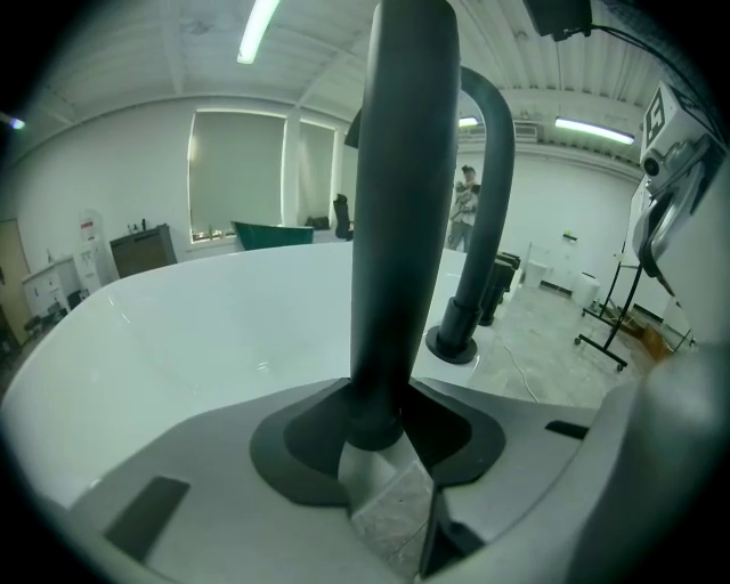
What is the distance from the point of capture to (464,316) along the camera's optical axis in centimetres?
15.5

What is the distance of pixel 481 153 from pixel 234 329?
188.11 inches

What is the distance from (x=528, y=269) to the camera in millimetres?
2427

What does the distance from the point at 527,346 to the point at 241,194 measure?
4076 mm

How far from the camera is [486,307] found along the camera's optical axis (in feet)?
0.696

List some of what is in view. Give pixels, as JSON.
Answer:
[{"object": "handle", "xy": [403, 227]}]

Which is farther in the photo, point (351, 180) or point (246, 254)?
point (351, 180)

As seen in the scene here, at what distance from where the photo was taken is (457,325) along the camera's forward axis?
0.528ft

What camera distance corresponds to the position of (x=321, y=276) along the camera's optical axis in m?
0.751

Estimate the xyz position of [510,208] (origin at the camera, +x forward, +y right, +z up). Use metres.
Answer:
(2.747, 2.841, 1.674)

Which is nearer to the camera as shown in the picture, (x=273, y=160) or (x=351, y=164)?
(x=273, y=160)

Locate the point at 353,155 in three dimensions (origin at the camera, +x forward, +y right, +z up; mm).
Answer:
(3190, -377, 2931)

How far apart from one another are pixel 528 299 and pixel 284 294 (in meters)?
2.807

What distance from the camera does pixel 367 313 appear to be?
7.3 cm

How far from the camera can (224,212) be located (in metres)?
2.157

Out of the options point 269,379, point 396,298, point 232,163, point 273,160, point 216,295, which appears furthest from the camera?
point 273,160

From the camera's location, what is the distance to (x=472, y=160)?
116.34 inches

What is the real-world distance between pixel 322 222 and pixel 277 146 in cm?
166.5
